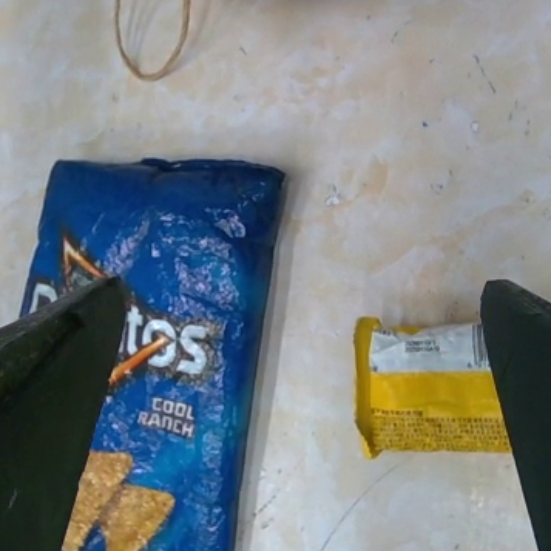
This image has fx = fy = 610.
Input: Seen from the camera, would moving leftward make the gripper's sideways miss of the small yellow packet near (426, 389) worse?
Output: yes
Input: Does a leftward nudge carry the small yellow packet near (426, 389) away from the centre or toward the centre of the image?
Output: toward the centre
